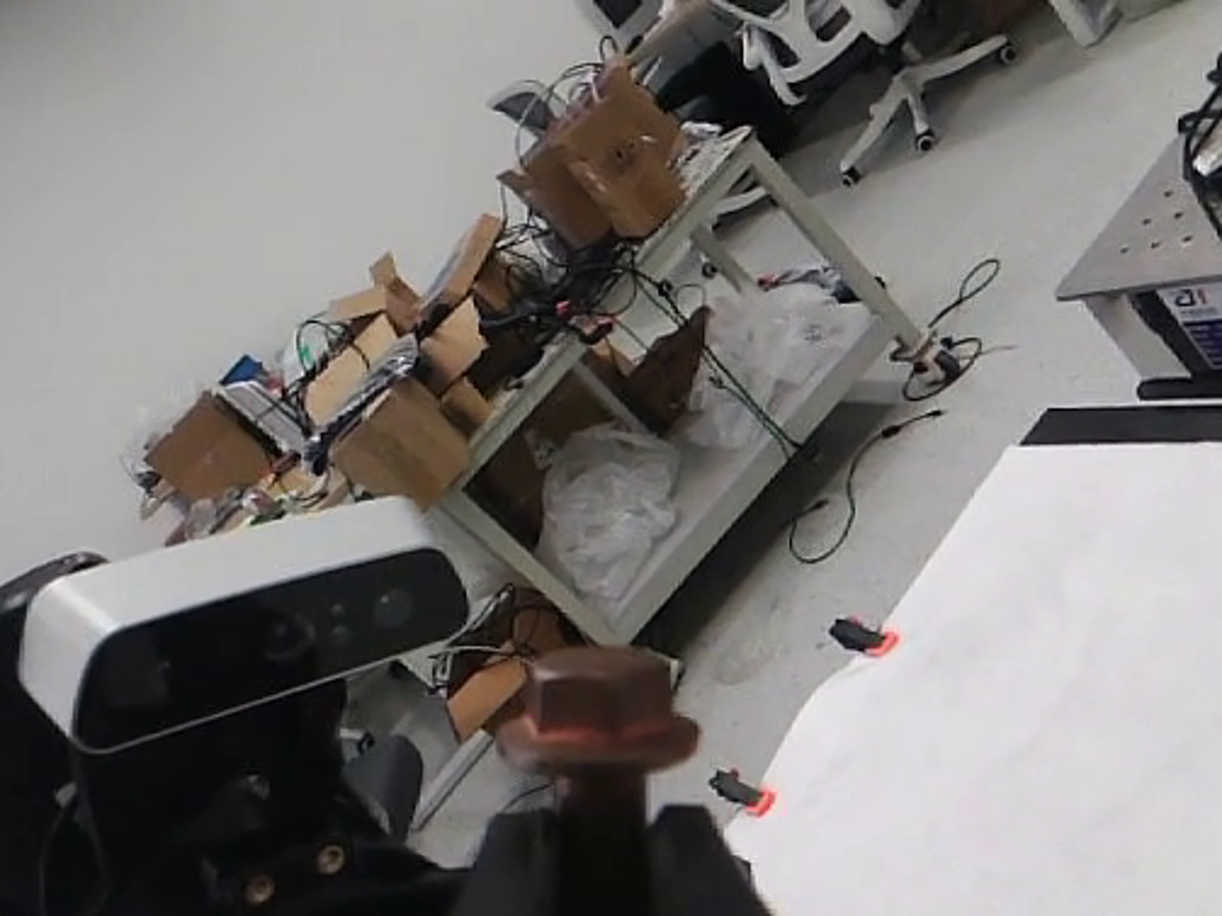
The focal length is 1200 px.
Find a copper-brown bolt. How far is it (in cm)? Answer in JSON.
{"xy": [598, 727], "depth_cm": 10.6}
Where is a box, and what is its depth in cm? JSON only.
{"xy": [210, 455], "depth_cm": 319.7}
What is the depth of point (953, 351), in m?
2.586
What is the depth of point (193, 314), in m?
3.711
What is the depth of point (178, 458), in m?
3.186
